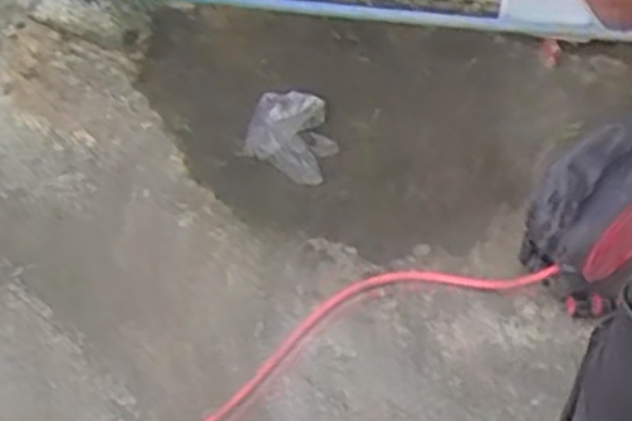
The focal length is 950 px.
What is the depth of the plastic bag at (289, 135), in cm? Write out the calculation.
Endpoints: (255, 107), (339, 151)
Real span ≈ 15.0 cm
Span in pixels = √((339 − 255)² + (151 − 107)²) = 95 px
Distance from the camera = focal length × real span ÷ span in pixels = 950 × 15.0 ÷ 95 = 150.0 cm
